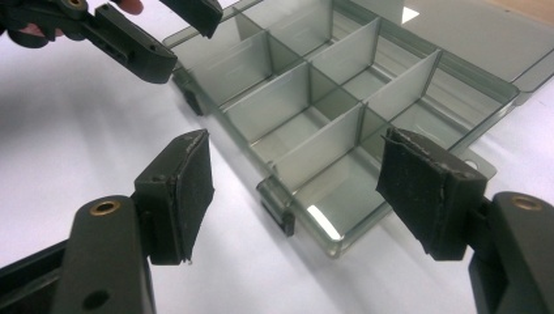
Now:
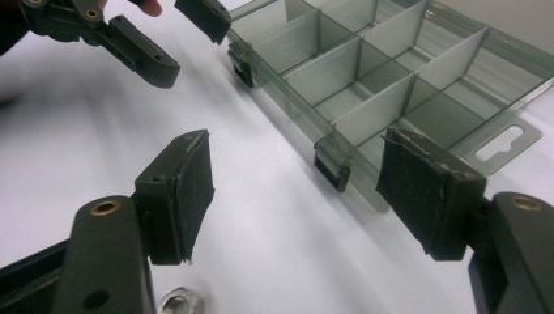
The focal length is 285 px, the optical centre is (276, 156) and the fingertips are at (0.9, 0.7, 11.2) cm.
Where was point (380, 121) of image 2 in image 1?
[335, 150]
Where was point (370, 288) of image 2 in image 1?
out of view
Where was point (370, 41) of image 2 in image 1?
[318, 66]
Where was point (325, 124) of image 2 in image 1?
[263, 167]
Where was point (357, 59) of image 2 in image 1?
[308, 83]
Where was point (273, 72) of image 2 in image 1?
[214, 104]
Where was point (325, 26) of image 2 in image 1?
[276, 48]
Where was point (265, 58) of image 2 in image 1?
[207, 87]
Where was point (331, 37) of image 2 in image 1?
[282, 58]
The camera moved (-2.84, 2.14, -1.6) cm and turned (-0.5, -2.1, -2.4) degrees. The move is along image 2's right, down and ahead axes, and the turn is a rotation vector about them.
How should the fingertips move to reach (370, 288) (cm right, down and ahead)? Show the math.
Same point in image 1: out of view, so can't triangulate
Depth ≈ 14.9 cm
Right of the camera = (x − centre x) × depth / focal length = (370 − 276) × 14.9 / 285 = 4.9 cm
Down from the camera = (y − centre y) × depth / focal length = (288 − 156) × 14.9 / 285 = 6.9 cm
Offset = (right, down, depth) − fingertips = (4.9, 6.9, 14.9) − (0.9, 0.7, 11.2) = (4.0, 6.2, 3.7) cm
Would closing now pinch that exact spot? no
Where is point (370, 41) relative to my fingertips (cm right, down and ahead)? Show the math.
Same point in image 1: (318, 66)
Lens distortion: small
With the camera's turn undone = (318, 66) rotated by (0.5, 2.1, 2.4) degrees = (333, 65)
Shift in x = 333 − 370 = -37 px
Pixels from centre = 333 − 276 = 57 px
Depth = (focal length × move right − pixels from centre × move ahead) / shift = (285 × (-2.84) − 57 × (-1.6)) / (-37) = (-809.4 − (-91.2)) / (-37) = -718.2 / (-37) = 19.4 cm
Right of the camera = (x − centre x) × depth / focal length = (370 − 276) × 19.4 / 285 = 6.4 cm
Down from the camera = (y − centre y) × depth / focal length = (41 − 156) × 19.4 / 285 = -7.8 cm
Offset = (right, down, depth) − fingertips = (6.4, -7.8, 19.4) − (0.9, 0.7, 11.2) = (5.5, -8.5, 8.2) cm
Would closing now pinch that exact spot? no
